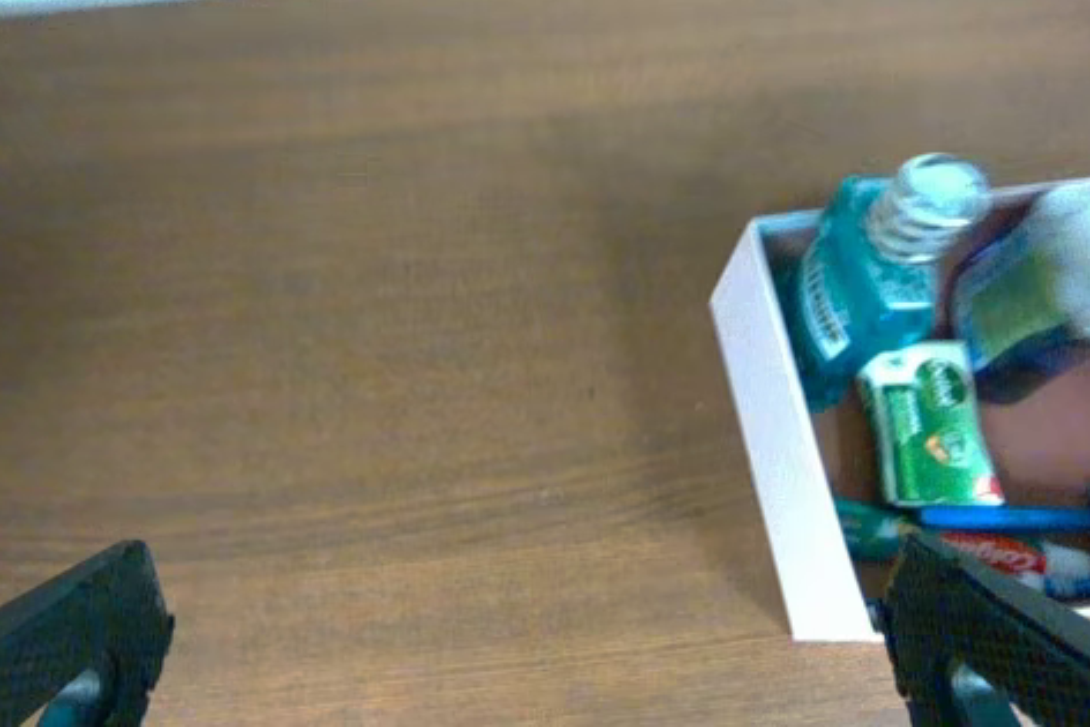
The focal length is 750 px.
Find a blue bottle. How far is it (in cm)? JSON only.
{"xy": [860, 287], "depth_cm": 31.1}
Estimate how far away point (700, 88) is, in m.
0.509
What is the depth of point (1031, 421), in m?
0.411
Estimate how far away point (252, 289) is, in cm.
45.0
